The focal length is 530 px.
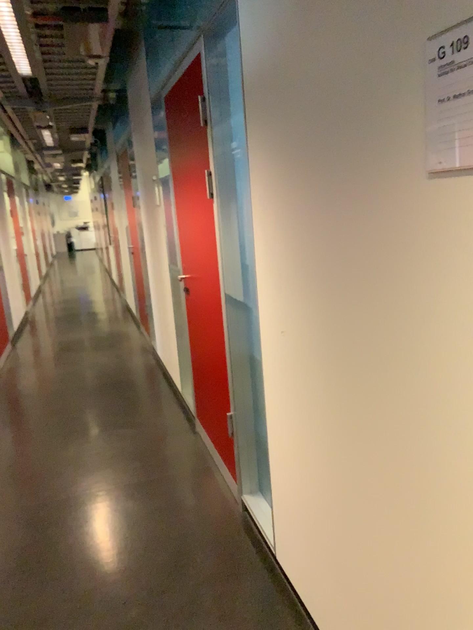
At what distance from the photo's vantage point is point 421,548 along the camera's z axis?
108 cm

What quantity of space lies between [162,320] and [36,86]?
1.97 meters

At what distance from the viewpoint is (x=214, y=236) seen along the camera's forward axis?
8.40 feet

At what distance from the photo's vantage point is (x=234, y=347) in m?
2.47

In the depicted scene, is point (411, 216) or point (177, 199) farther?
point (177, 199)

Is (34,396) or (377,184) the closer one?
(377,184)

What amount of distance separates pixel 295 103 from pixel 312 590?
4.98 ft

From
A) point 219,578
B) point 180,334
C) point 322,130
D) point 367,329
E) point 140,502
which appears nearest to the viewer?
point 367,329

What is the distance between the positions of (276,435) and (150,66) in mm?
2794

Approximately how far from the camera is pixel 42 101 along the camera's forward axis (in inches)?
142

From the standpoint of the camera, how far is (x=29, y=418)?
12.9ft

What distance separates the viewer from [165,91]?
3.13 meters

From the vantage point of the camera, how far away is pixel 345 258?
1.25 meters

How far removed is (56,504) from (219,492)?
33.2 inches

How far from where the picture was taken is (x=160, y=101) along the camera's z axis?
3260 millimetres

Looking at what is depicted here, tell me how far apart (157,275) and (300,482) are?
278 cm

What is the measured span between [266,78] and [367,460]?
1112 mm

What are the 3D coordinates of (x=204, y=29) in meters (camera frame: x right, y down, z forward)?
(-0.13, -1.15, 2.18)

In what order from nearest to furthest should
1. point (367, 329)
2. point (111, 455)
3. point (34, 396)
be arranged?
point (367, 329) → point (111, 455) → point (34, 396)

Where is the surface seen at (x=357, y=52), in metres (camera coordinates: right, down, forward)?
(0.25, -0.52, 1.07)

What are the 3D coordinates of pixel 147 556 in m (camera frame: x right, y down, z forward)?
(-0.38, 1.07, 2.28)

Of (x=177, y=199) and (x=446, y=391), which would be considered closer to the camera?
(x=446, y=391)

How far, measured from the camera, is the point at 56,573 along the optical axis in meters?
2.21
